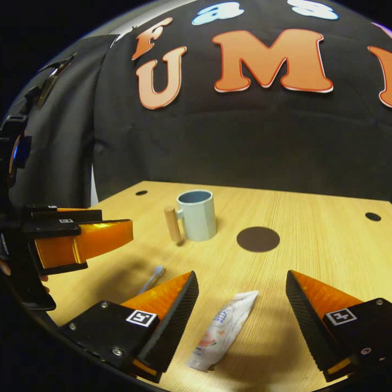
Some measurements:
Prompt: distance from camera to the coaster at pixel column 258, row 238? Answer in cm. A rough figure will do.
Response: Approximately 32 cm.

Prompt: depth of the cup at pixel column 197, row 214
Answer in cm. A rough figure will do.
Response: 32 cm from the camera.

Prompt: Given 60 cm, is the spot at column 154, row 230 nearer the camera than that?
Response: Yes.

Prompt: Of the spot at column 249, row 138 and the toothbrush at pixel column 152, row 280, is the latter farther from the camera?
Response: No.

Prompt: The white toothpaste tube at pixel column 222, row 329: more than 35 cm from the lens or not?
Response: No.

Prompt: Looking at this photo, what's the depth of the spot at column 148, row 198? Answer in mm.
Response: The depth is 625 mm.

